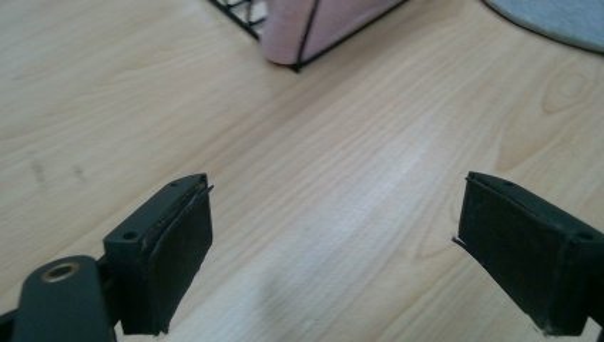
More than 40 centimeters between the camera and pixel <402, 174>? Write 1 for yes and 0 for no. 0
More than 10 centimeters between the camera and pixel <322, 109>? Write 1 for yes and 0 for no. 1
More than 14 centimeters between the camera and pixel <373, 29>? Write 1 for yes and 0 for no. 1
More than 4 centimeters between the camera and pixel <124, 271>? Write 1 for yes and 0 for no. 1
